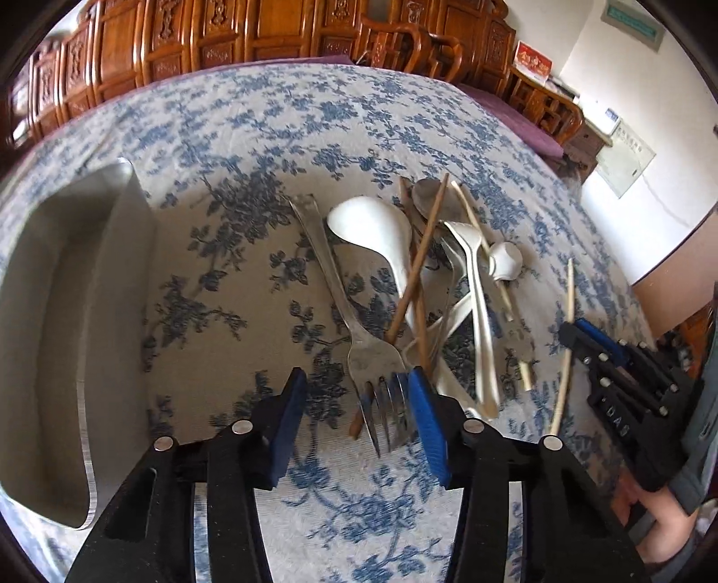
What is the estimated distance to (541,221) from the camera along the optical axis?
0.248 meters

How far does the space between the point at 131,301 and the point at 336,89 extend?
1.307ft

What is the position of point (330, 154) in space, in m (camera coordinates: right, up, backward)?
(-0.026, 0.138, -0.224)

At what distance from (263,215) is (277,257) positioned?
0.128ft

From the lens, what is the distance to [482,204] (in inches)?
9.17

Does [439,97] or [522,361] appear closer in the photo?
[522,361]

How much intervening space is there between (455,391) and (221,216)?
18.8cm

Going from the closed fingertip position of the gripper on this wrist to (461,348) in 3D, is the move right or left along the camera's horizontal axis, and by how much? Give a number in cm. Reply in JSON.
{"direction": "right", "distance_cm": 6.2}

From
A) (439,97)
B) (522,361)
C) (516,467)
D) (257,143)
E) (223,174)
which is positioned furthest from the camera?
(439,97)

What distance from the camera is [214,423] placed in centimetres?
11.2

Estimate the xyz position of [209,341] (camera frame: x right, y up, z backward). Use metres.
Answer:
(-0.079, -0.020, -0.131)

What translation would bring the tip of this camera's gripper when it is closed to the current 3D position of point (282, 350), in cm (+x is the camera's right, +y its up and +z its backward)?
(-3.9, 1.1, -0.7)

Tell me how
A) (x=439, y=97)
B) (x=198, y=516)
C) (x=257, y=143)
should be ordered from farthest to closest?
1. (x=439, y=97)
2. (x=257, y=143)
3. (x=198, y=516)

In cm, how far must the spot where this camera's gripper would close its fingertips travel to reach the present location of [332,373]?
1.4

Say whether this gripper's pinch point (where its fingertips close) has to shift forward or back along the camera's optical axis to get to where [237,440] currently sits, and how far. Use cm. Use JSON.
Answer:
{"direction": "back", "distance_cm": 6.3}

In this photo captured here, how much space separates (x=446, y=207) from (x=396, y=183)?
51mm

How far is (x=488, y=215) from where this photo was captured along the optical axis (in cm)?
22.5

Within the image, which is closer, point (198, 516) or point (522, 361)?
point (198, 516)

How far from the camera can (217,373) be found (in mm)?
124

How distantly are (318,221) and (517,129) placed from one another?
945 millimetres

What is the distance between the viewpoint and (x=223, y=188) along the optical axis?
184 millimetres

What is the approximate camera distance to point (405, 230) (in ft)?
0.541

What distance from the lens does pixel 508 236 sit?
0.718ft

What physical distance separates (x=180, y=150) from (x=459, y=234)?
0.272m

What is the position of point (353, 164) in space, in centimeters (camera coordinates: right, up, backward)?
(-0.4, 12.4, -22.2)

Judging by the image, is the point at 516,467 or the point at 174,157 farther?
the point at 174,157

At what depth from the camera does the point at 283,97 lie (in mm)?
284
